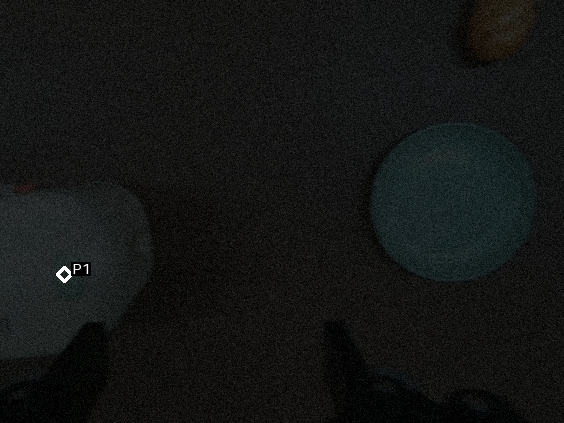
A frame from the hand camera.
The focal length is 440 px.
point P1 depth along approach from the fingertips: 24.0 cm
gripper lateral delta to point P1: 16.1 cm to the left
